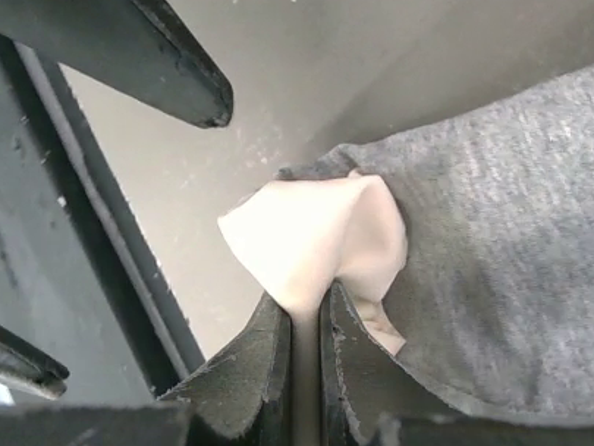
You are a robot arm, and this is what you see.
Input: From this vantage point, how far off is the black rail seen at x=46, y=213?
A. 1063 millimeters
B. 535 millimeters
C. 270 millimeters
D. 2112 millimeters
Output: C
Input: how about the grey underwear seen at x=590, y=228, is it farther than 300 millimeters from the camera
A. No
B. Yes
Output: A
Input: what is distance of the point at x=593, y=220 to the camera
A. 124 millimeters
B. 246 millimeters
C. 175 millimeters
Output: A
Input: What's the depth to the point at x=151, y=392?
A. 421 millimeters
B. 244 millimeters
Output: B
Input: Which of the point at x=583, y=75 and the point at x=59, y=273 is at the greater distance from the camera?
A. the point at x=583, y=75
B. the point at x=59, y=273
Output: B
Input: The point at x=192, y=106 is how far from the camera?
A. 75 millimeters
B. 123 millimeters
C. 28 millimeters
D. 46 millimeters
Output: B
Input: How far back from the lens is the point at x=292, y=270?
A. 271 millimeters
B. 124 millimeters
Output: B
